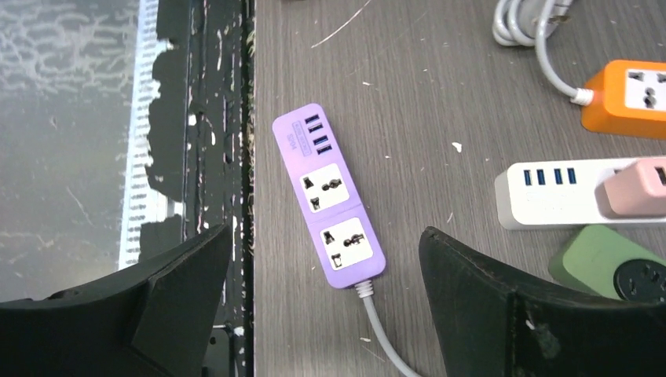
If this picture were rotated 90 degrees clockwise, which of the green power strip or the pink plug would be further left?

the green power strip

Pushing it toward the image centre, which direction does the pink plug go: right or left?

left

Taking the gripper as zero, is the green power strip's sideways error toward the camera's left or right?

right

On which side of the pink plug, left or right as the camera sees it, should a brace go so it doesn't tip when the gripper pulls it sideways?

left

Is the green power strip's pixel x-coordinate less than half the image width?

no

